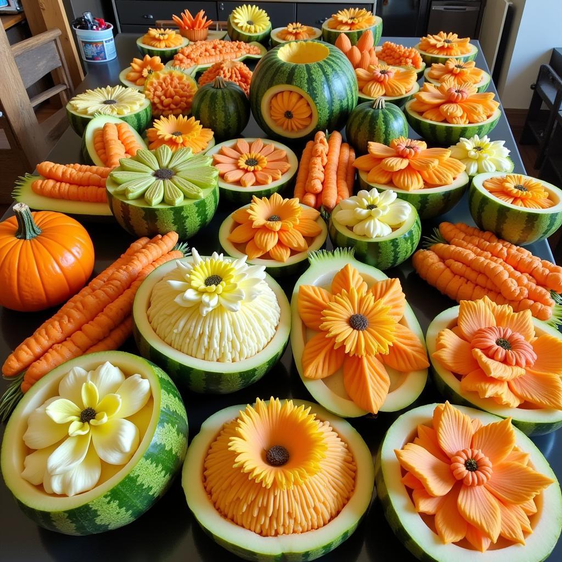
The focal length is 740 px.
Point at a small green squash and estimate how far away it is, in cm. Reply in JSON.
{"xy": [221, 108], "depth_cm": 166.3}
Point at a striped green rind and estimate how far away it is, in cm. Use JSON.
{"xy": [201, 367], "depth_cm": 111.1}
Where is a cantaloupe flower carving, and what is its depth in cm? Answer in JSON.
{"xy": [471, 479], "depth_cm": 98.4}
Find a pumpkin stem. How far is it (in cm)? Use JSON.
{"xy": [25, 223], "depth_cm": 127.6}
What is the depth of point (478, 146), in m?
1.541
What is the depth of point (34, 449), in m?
1.007
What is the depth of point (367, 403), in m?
1.092
